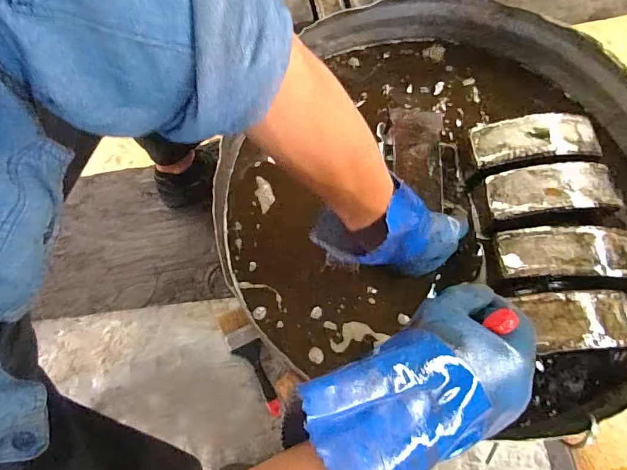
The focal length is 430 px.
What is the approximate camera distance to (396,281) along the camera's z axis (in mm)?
570

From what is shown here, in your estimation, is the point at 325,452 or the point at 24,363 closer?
the point at 325,452

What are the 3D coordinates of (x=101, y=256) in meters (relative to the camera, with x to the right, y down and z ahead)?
(-0.458, 0.046, 0.878)

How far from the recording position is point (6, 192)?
240 mm

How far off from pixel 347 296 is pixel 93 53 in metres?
0.431

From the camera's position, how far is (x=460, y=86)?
677mm

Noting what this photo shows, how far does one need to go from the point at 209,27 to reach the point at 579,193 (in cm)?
49.8

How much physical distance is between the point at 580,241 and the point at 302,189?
0.338 m

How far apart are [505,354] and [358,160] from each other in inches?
6.78

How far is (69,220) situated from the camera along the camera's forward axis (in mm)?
897

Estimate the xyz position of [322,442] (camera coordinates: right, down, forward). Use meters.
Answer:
(0.003, 0.113, 0.237)

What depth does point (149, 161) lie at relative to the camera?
3.259 ft

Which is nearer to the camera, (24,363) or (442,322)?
(442,322)

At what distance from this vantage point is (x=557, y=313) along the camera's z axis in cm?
48.8

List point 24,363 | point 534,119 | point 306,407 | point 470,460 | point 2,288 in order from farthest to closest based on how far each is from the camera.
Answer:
point 470,460 > point 534,119 > point 24,363 > point 2,288 > point 306,407

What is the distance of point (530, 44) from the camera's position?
0.648 metres

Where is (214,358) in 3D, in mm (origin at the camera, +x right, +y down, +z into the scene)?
(-196, 239, 814)

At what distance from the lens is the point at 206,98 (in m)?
0.236

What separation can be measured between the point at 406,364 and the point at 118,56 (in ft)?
0.773

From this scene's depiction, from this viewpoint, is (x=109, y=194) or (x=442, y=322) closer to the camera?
(x=442, y=322)

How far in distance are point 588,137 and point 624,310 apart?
0.222 m

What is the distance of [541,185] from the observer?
1.792 ft

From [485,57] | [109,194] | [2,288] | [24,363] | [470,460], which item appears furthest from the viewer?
[109,194]
